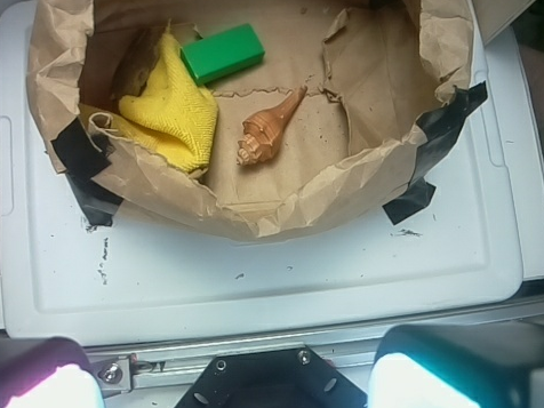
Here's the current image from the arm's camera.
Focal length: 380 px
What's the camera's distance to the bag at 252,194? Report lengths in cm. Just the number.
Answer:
29.8
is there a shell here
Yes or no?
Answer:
Yes
